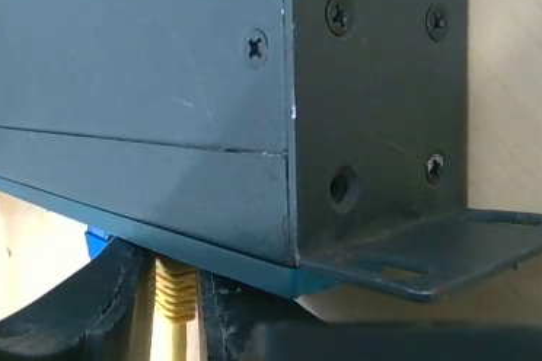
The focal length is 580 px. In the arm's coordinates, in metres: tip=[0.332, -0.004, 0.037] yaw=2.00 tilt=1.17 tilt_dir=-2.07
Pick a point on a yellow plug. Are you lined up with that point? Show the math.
Yellow plug: pixel (174, 300)
Going straight down, the gripper lands at: (177, 221)
Gap right in the image ~ 0.006 m
Gap up in the image ~ -0.018 m
Image right, in the arm's axes = (cos(yaw), sin(yaw)) = (cos(2.00), sin(2.00)) = (-0.416, 0.909)
Image up, in the arm's axes = (-sin(yaw), cos(yaw)) = (-0.909, -0.416)
Move = gap right * image right + gap up * image up = 0.006 * (-0.416, 0.909) + (-0.018) * (-0.909, -0.416) = (0.014, 0.013) m
Target = tip + move = (0.332, -0.004) + (0.014, 0.013) = (0.346, 0.009) m
Length of the move = sqrt(0.014**2 + 0.013**2) = 0.019 m
Lined up (within 0.02 m)? 0.019 < 0.02, so yes
